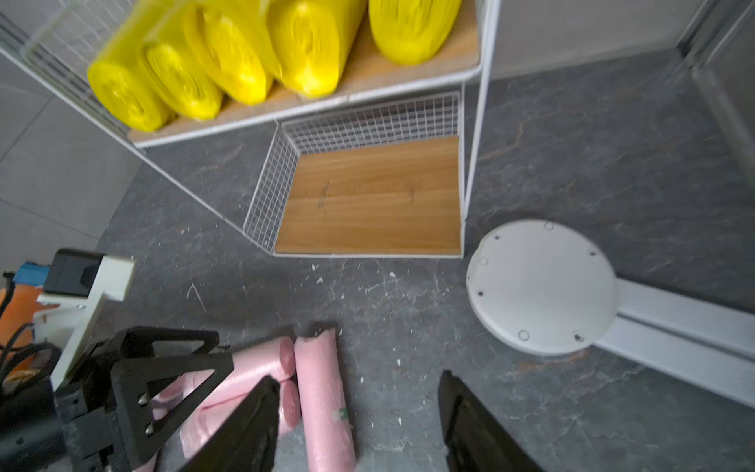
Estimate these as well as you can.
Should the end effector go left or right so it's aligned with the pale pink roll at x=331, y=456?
left
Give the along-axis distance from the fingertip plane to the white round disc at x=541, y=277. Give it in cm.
15.2
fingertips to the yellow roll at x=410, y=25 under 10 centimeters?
nope
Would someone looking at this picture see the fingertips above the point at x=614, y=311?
nope
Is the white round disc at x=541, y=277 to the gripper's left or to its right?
right
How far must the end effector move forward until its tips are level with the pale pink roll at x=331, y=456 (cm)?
7.9
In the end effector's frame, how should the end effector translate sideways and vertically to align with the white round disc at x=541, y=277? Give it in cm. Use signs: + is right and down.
17.2, 6.0
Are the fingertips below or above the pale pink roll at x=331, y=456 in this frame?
above
